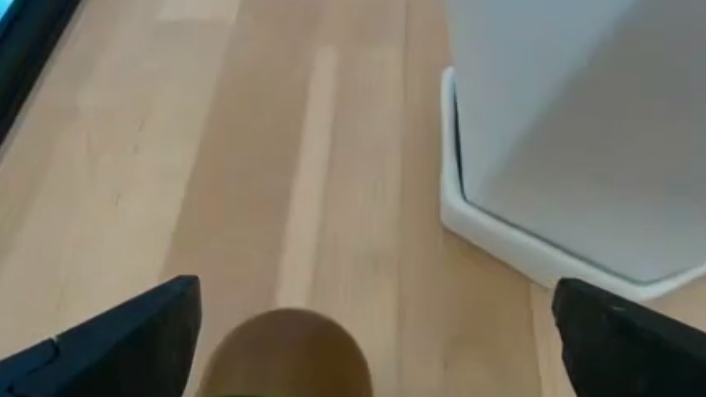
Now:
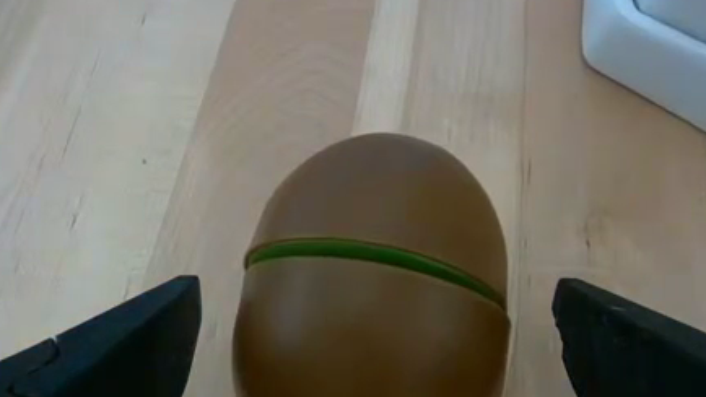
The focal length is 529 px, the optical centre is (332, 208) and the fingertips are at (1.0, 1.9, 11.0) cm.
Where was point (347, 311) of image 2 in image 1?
out of view
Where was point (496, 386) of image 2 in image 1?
out of view
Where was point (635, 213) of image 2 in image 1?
[478, 342]
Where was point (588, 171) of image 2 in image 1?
[445, 310]
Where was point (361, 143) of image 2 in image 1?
[274, 316]
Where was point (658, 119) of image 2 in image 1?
[495, 268]
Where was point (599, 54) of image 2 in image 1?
[450, 222]
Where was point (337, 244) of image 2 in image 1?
[253, 392]
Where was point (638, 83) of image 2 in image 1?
[479, 243]
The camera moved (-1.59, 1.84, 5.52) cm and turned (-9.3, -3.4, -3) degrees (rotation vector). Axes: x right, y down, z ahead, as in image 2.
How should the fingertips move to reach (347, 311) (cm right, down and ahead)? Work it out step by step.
In image 1: out of view, so can't triangulate
Estimated depth ≈ 8.5 cm
Right of the camera = (x - centre x) · depth / focal length = (347 - 332) · 8.5 / 529 = 0.2 cm
Down from the camera = (y - centre y) · depth / focal length = (311 - 208) · 8.5 / 529 = 1.7 cm
Offset = (right, down, depth) - fingertips = (0.2, 1.7, 8.5) - (1.0, 1.9, 11.0) = (-0.8, -0.2, -2.5) cm
Between the fingers? maybe
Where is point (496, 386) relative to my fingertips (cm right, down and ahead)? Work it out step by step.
In image 1: out of view, so can't triangulate
Estimated depth ≈ 9.3 cm
Right of the camera = (x - centre x) · depth / focal length = (496 - 332) · 9.3 / 529 = 2.9 cm
Down from the camera = (y - centre y) · depth / focal length = (386 - 208) · 9.3 / 529 = 3.1 cm
Offset = (right, down, depth) - fingertips = (2.9, 3.1, 9.3) - (1.0, 1.9, 11.0) = (1.9, 1.2, -1.7) cm
Between the fingers? yes
